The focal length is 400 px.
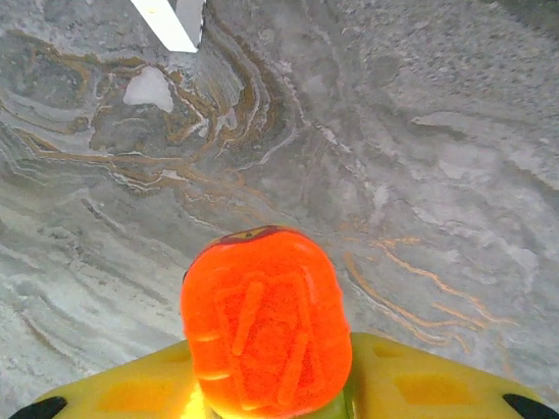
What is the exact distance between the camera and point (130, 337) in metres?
0.16

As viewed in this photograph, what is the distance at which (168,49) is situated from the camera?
0.544ft

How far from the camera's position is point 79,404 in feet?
0.21

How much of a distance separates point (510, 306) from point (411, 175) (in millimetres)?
64

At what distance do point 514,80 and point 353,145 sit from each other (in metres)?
0.07

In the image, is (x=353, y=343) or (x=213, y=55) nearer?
(x=353, y=343)

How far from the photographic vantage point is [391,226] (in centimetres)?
15.9

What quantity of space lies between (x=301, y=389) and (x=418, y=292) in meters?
0.11

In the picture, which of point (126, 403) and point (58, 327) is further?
point (58, 327)

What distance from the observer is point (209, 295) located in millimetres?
63

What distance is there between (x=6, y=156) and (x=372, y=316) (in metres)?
0.17

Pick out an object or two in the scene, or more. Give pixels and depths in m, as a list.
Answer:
- orange-topped toy car [266, 336]: 0.064 m

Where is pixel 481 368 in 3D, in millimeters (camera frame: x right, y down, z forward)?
(79, 62, 155)

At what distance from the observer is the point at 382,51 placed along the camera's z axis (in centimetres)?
16.1

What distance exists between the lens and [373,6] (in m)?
0.16

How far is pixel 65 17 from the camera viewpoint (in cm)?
16.9

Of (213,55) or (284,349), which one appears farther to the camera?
(213,55)

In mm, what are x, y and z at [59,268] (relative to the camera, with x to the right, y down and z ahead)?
(-92, 25, 166)
